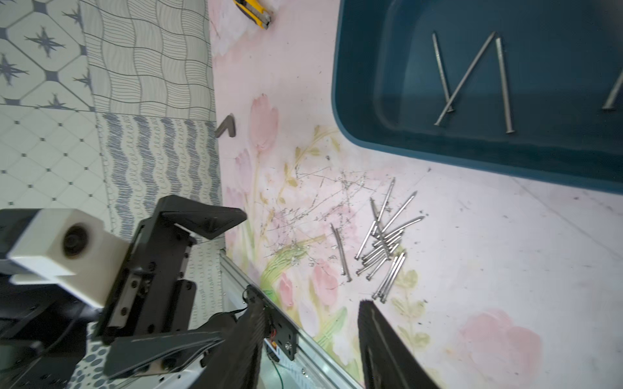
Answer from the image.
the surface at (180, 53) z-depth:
58.5cm
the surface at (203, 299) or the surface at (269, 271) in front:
the surface at (269, 271)
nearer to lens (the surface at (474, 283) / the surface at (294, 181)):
the surface at (474, 283)
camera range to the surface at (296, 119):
36.9cm
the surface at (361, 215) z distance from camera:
29.5cm
